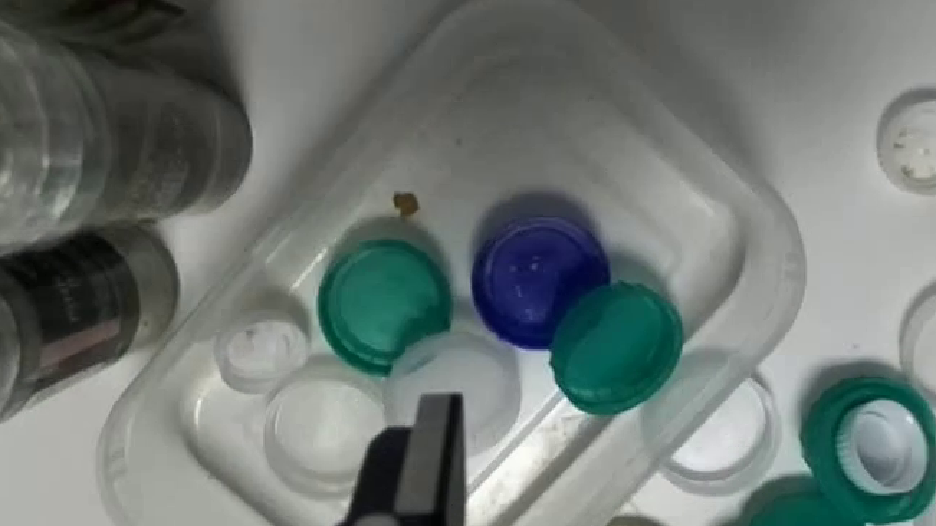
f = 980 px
**Question:** Which direction, right or left, would you tug the green cap at [617, 347] to get it nearer the middle of the image?
**Answer:** left

**Question:** Measuring sideways from the green cap at [617, 347], which edge of the frame, left or right, could a ruler reach in the shortest distance?
**Answer:** right

